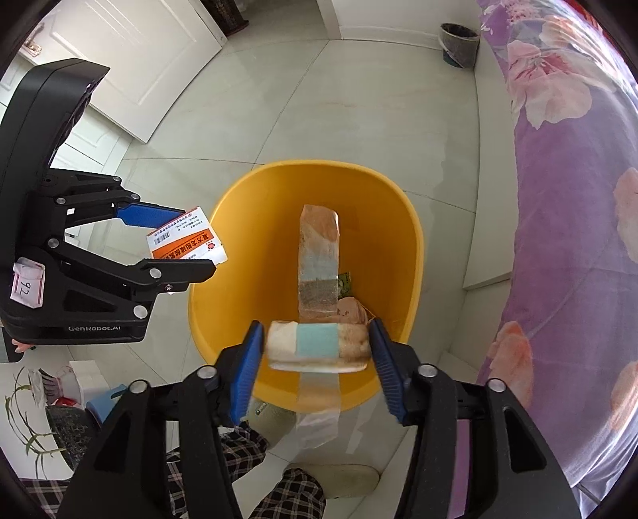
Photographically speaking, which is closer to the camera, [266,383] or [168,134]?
[266,383]

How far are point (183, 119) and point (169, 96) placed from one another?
0.281 m

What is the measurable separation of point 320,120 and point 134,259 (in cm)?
85.9

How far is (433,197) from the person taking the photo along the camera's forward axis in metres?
0.555

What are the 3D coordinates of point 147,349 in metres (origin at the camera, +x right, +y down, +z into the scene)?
(-0.620, 0.313, 0.687)

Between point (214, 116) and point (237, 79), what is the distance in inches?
9.94

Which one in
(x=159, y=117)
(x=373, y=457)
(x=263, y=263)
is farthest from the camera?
(x=159, y=117)

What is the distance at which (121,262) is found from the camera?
79.8cm

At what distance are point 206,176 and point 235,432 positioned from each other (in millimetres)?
781

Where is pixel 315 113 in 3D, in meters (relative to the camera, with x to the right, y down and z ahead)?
(-0.012, -0.488, 0.695)

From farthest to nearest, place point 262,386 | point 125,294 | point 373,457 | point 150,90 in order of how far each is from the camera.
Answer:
1. point 150,90
2. point 373,457
3. point 262,386
4. point 125,294

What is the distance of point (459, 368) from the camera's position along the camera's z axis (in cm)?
36.7

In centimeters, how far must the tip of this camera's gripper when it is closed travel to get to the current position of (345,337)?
2.4

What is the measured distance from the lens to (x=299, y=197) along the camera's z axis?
0.284 metres

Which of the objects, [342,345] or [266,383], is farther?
[266,383]

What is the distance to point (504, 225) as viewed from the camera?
0.329m

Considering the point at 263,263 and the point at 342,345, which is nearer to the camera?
the point at 342,345

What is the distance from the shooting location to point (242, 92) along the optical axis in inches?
32.23

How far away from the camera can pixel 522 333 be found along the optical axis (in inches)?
5.11

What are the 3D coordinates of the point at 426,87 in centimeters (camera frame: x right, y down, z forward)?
(36.9, -60.1, 62.3)

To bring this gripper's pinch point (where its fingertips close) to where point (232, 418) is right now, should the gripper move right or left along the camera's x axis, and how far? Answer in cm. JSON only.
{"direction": "left", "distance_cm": 2.8}

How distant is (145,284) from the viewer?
0.316 ft

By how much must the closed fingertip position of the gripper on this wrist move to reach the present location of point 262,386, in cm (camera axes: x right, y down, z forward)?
(-5.0, 7.1, 6.1)

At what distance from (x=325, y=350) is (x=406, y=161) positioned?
24.45 inches

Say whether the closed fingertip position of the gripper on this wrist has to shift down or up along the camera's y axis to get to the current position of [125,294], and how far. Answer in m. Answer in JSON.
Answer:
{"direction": "up", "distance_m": 0.021}

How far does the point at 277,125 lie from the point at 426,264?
2.080ft

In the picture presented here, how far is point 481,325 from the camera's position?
34.7 centimetres
